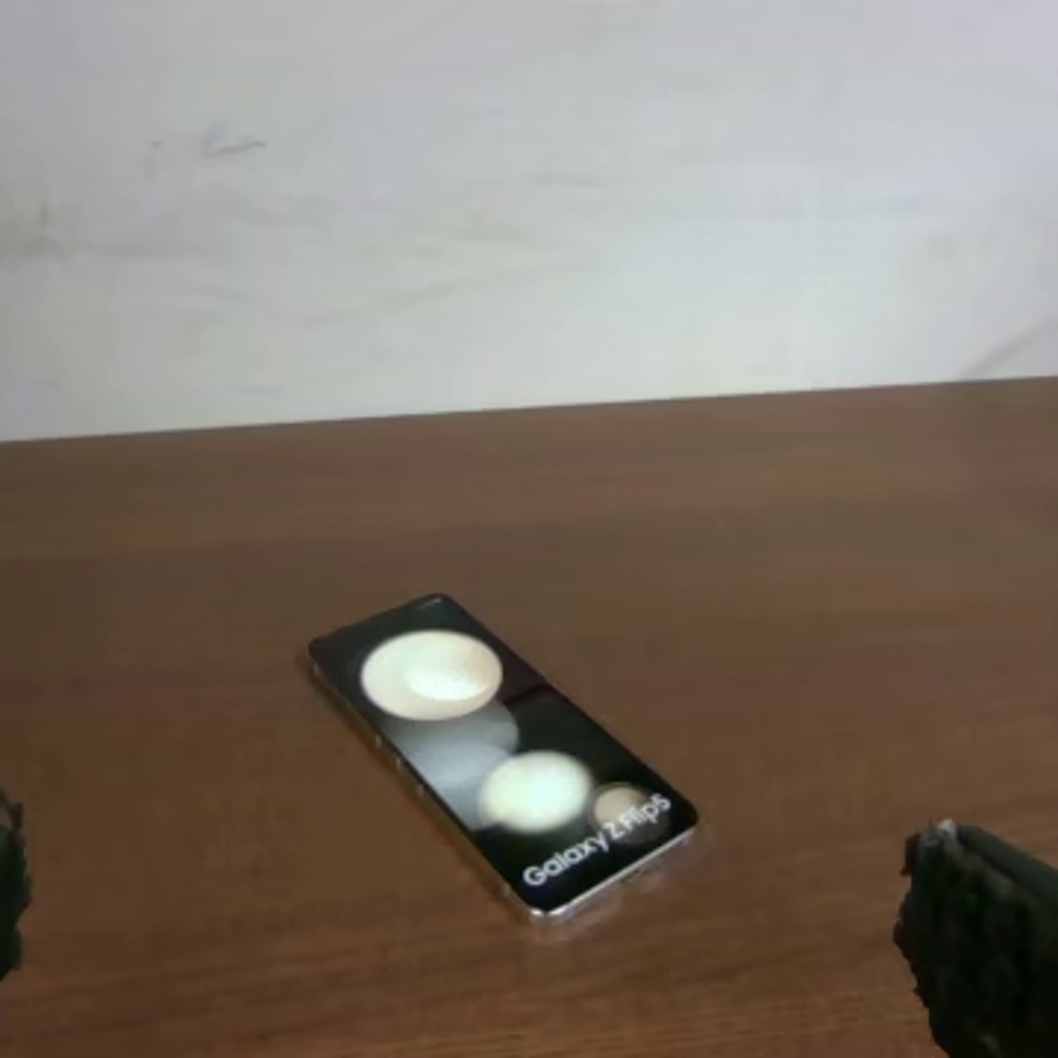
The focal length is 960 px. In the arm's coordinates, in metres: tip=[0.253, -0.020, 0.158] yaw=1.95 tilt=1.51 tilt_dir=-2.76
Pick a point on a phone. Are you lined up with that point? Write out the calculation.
Phone: pixel (504, 756)
Where the gripper would land, going straight down: below the picture
Offset right in the picture ≈ 0.003 m
Offset up in the picture ≈ 0.194 m
Picture right, in the arm's axes = (cos(yaw), sin(yaw)) = (cos(1.95), sin(1.95)) = (-0.370, 0.929)
Picture up, in the arm's axes = (-sin(yaw), cos(yaw)) = (-0.929, -0.370)
Move = offset right * picture right + offset up * picture up = 0.003 * (-0.370, 0.929) + 0.194 * (-0.929, -0.370) = (-0.181, -0.069) m
Target = tip + move = (0.253, -0.020) + (-0.181, -0.069) = (0.072, -0.089) m
Length of the move = sqrt((-0.181)^2 + (-0.069)^2) = 0.194 m
Lined up (within 0.02 m)? 0.194 >= 0.02, so no
